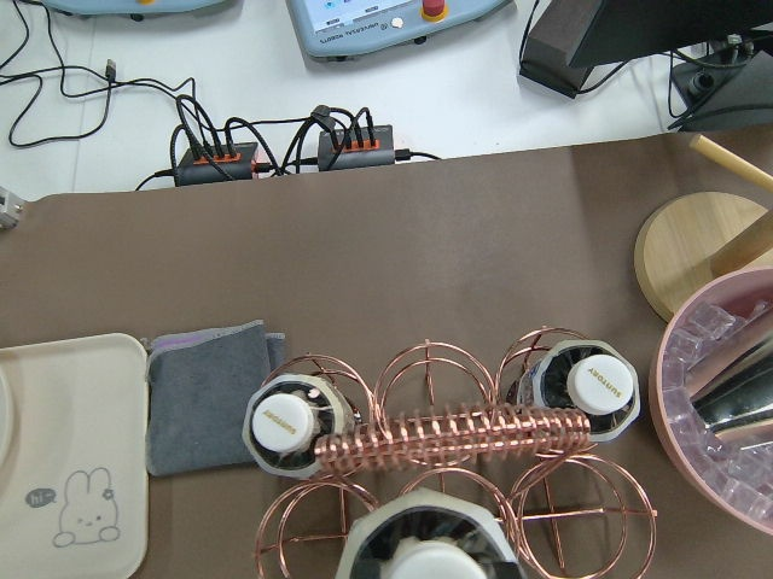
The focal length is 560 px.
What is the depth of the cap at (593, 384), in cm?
27.2
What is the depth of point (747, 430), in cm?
40.7
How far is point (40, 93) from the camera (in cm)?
77.9
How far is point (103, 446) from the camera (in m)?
0.508
